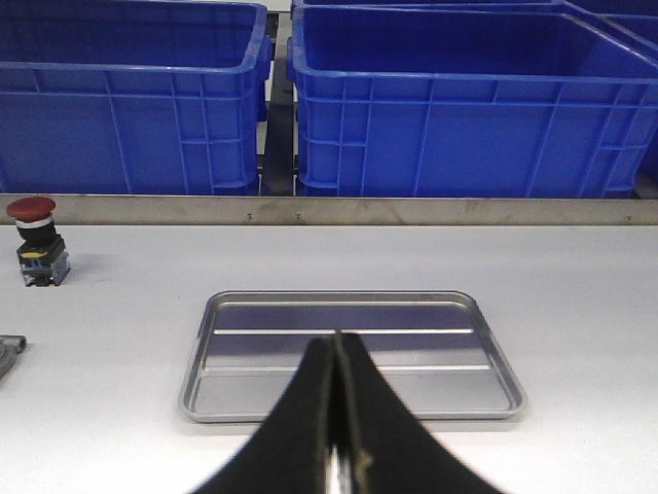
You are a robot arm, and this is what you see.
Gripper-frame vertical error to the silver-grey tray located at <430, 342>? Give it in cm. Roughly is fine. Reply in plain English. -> Shift 15 cm down.
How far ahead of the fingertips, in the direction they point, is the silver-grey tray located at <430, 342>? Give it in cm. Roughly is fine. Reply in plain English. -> 25 cm along the approach axis.
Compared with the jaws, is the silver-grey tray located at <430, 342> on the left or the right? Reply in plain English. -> The silver-grey tray located at <430, 342>? right.
